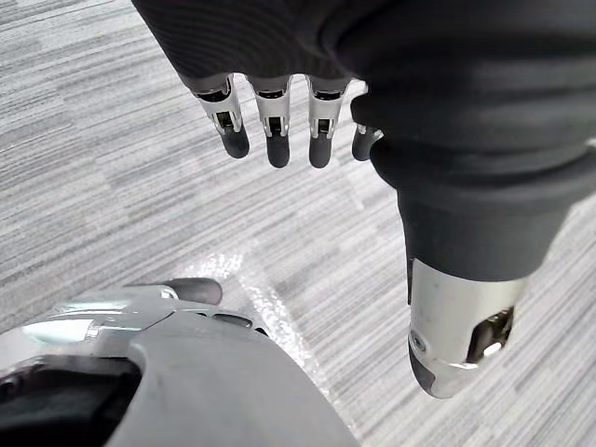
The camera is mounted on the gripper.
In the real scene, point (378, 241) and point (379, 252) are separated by one inch, point to point.
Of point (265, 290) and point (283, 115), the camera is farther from point (265, 290).
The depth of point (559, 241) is thirty-three inches.
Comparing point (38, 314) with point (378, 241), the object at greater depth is point (378, 241).
